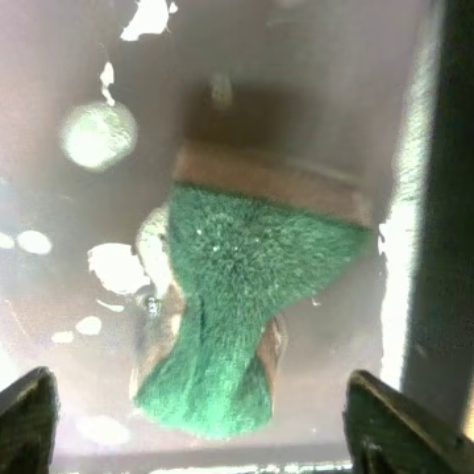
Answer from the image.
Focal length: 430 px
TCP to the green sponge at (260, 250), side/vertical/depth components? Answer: Move 0.017 meters right, 0.018 meters up and 0.035 meters forward.
